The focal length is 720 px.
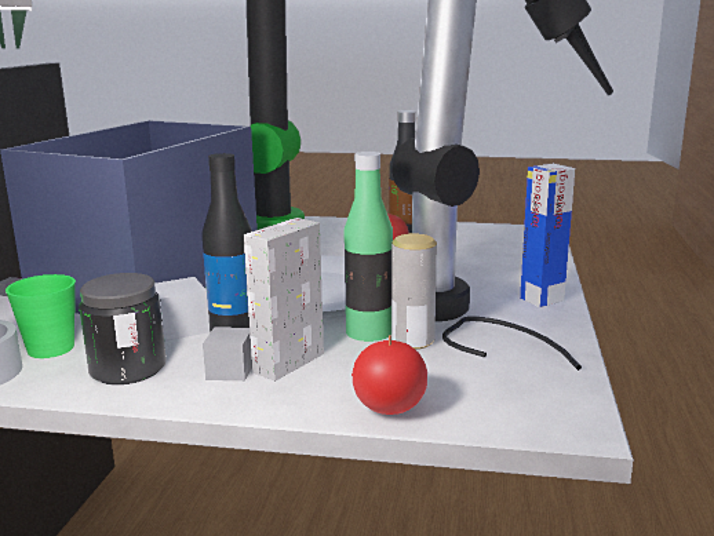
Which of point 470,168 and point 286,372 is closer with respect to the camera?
point 286,372

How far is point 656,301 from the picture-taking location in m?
2.726

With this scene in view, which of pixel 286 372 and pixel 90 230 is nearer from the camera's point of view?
pixel 286 372

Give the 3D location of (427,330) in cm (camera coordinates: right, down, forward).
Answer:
(8.6, 7.5, 87.5)

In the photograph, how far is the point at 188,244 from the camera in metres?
1.037

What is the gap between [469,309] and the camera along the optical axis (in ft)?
3.276

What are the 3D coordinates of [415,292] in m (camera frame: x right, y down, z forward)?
(0.069, 0.029, 0.853)

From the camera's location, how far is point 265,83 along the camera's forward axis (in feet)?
4.102

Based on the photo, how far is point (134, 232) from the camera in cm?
92.9

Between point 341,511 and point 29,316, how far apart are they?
3.159 feet

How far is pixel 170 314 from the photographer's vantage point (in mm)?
909

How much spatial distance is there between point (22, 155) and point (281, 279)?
42.3 centimetres

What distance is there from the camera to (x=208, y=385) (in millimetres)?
808

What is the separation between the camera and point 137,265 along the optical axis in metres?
0.942

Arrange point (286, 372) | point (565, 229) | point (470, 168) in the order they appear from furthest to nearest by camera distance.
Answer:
point (565, 229), point (470, 168), point (286, 372)

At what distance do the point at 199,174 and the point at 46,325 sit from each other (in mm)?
304

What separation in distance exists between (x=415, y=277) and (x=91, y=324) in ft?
1.185

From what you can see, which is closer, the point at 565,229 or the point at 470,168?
the point at 470,168

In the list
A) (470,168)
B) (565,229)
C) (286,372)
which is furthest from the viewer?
(565,229)

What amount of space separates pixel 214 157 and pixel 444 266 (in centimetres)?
32.8

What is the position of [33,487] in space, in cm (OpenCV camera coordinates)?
(-64.2, 43.5, 147.1)

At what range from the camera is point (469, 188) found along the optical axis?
92.6 cm

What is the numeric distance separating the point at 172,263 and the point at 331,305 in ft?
0.747
